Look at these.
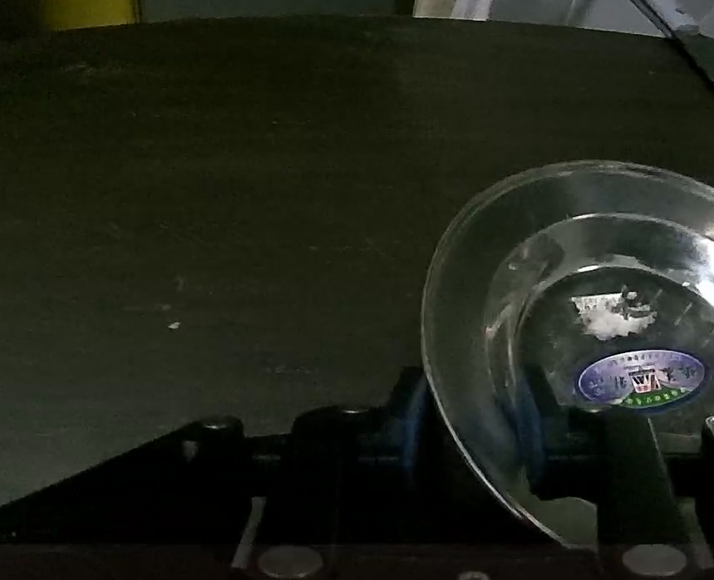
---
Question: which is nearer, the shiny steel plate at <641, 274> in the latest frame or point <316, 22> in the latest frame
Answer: The shiny steel plate at <641, 274> in the latest frame

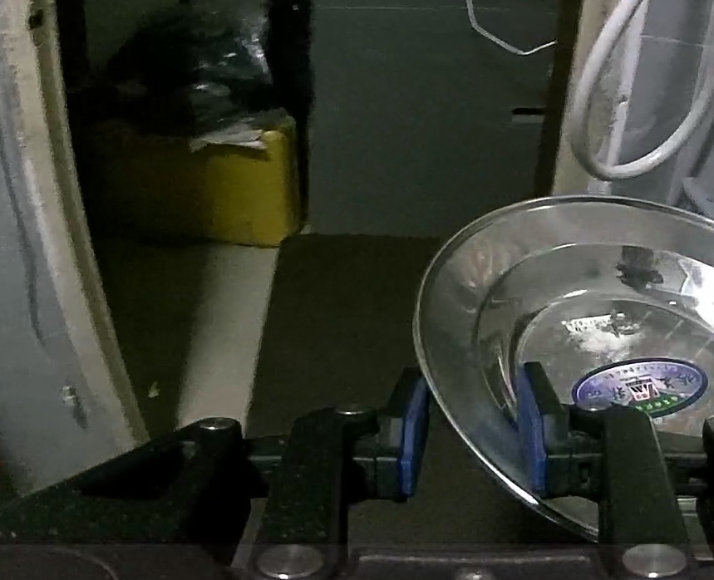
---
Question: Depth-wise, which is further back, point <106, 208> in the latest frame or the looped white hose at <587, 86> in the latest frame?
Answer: Point <106, 208> in the latest frame

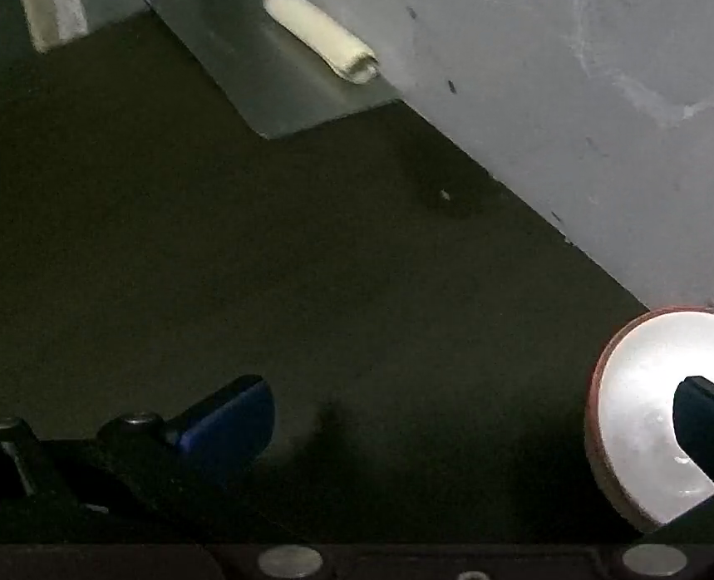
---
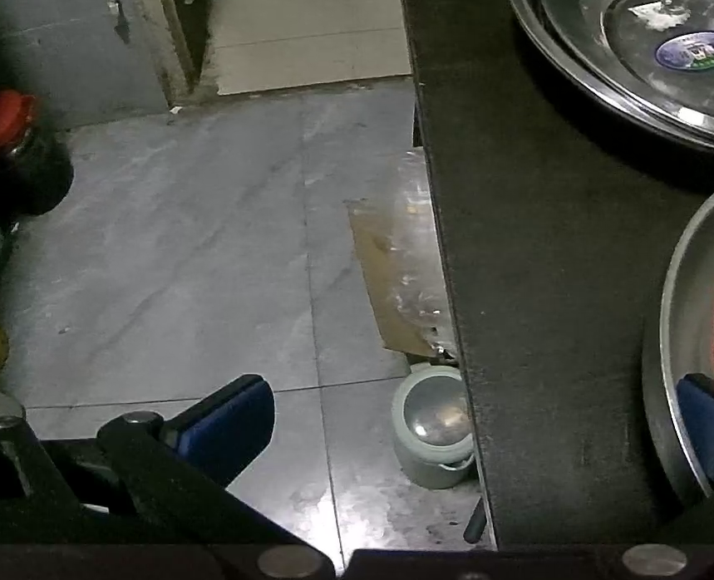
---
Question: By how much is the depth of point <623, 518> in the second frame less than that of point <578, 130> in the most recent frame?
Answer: 0.151 m

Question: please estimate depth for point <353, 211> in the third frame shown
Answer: About 0.268 m

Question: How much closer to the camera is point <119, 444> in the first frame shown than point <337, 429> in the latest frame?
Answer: 0.742 m

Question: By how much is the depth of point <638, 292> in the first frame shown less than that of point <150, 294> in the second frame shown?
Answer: 1.412 m

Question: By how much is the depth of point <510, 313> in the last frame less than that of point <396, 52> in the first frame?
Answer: 0.093 m

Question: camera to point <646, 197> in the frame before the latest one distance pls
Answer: About 0.215 m

